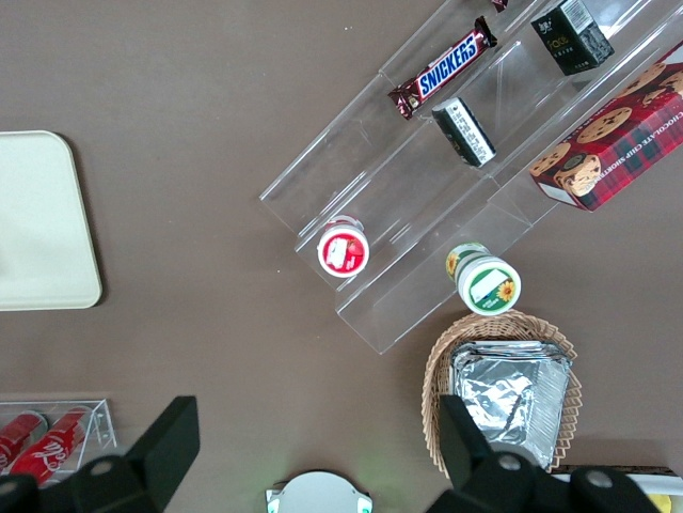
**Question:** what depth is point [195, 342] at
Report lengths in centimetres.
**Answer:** The distance from the camera to point [195, 342] is 65.5 cm.

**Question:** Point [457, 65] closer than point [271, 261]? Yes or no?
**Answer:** Yes.

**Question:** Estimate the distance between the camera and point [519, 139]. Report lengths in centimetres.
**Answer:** The camera's distance to point [519, 139] comes out to 55.8 cm.

